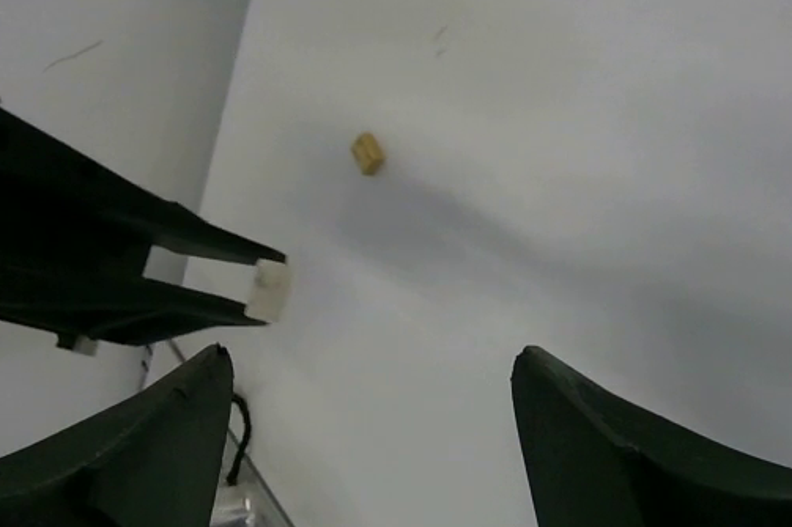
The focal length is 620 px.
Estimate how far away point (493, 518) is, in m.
0.427
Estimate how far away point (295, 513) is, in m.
0.614
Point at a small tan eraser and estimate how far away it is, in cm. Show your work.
Position in the image: (367, 153)
Opposite edges: (359, 135), (377, 172)
Apparent span = √((377 − 359)² + (172 − 135)²) = 41 px
Actual span ≈ 3.7 cm
Distance from the camera = focal length × actual span / apparent span = 620 × 3.7 / 41 = 56.0 cm
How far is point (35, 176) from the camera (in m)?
0.224
